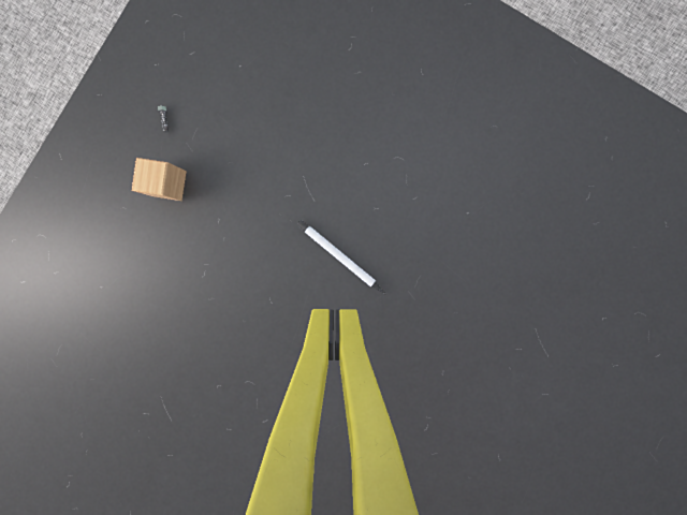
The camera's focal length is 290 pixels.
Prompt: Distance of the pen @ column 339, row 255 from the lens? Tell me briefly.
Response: Approximately 30.5 centimetres.

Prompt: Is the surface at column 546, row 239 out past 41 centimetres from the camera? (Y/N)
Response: N

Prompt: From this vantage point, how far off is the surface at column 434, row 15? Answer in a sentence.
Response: It's about 30.5 centimetres away.

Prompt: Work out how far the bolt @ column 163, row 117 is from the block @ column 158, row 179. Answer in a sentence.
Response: I'd say 8.0 centimetres.

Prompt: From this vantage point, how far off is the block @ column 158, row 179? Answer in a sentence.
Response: I'd say 29.0 centimetres.

